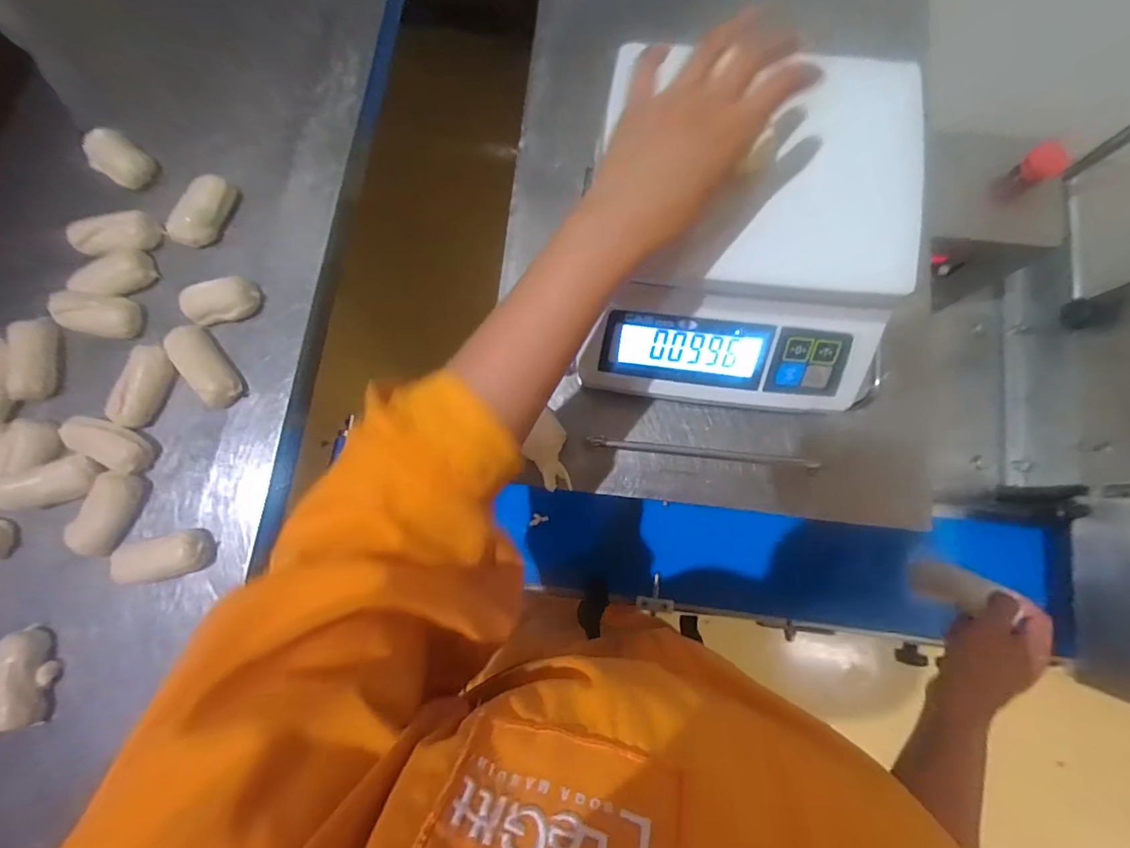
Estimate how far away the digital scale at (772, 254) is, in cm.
40.9
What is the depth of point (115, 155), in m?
0.546
